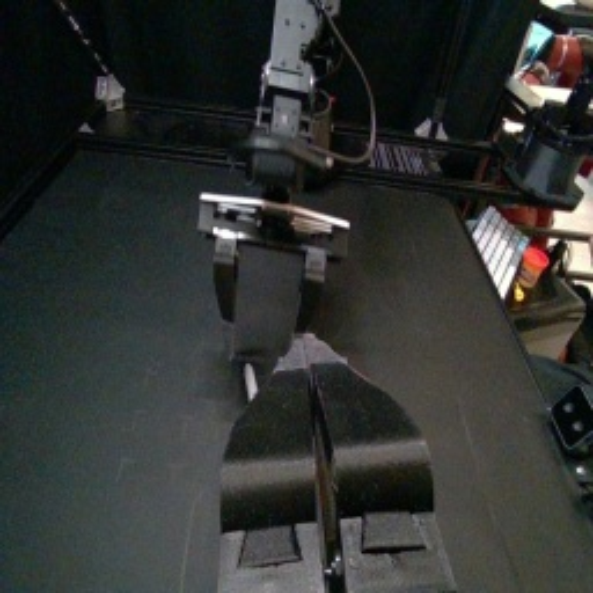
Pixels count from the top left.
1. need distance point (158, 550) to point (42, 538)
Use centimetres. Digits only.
9.4
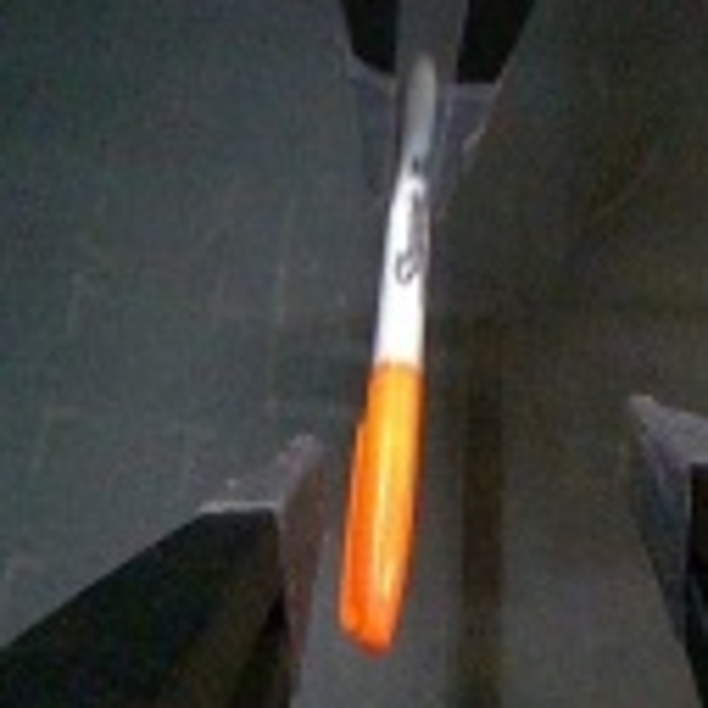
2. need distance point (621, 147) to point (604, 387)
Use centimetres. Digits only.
8.9
